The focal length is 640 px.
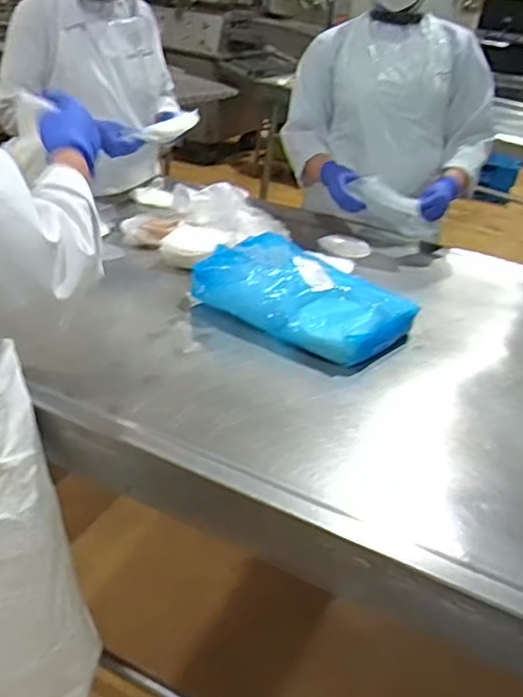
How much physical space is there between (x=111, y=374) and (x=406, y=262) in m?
0.892

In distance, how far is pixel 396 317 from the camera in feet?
3.826

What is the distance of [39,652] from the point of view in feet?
3.116

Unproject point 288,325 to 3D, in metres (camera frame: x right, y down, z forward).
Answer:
(0.046, -0.040, 1.107)

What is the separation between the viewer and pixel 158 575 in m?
1.877

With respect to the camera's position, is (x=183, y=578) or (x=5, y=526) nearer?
(x=5, y=526)

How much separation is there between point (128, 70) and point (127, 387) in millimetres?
1016

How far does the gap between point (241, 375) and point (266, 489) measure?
253 mm

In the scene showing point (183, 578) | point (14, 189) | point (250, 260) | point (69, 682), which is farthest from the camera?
point (183, 578)

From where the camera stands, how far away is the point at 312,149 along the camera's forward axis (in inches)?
66.64

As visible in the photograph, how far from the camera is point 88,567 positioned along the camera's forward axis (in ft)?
6.105

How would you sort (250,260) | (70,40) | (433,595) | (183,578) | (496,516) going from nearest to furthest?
(433,595)
(496,516)
(250,260)
(70,40)
(183,578)

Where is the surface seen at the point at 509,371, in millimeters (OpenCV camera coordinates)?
(442, 40, 1169)

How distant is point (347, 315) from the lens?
1.113 metres

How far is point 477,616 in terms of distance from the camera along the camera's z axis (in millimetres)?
731

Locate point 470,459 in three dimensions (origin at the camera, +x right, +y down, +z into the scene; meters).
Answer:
(0.298, 0.159, 0.938)

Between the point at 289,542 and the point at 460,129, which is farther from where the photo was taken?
the point at 460,129

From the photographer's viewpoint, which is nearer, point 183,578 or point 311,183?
point 311,183

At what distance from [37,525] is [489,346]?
872 millimetres

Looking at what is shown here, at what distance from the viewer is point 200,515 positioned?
2.836 ft

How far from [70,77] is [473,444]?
127.9 cm

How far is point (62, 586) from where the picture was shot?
96.4 cm

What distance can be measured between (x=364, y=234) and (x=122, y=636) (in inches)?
52.33
